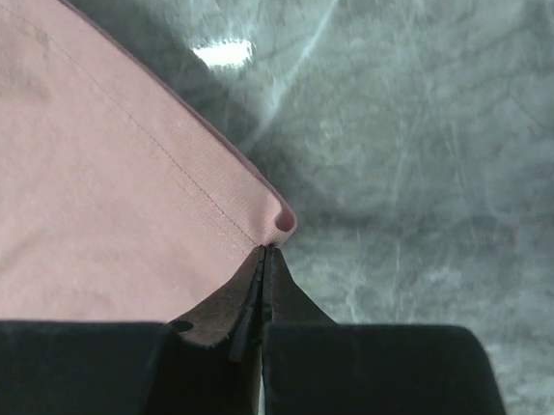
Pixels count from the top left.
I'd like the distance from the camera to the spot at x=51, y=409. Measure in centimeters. Looks like 3.0 centimeters.
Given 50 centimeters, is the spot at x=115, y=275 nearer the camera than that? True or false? true
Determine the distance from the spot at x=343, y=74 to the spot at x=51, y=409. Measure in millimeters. approx 139 millimeters
